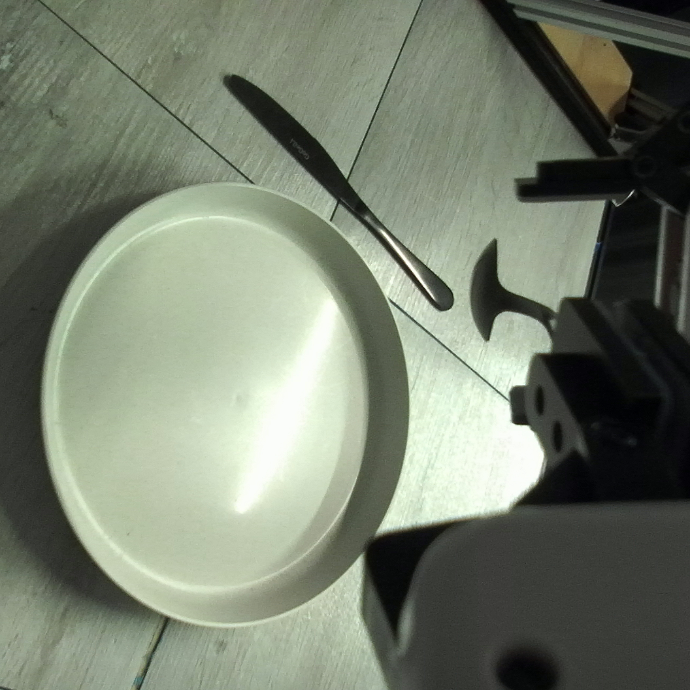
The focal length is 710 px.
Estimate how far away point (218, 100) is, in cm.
44.9
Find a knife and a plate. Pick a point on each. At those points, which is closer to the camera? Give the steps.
Knife: pixel (342, 189), depth ~ 51.2 cm
Plate: pixel (212, 391), depth ~ 42.2 cm
Comparison: 42.2 < 51.2
Closer to the camera: plate
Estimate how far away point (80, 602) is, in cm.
36.2
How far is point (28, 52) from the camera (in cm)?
37.3
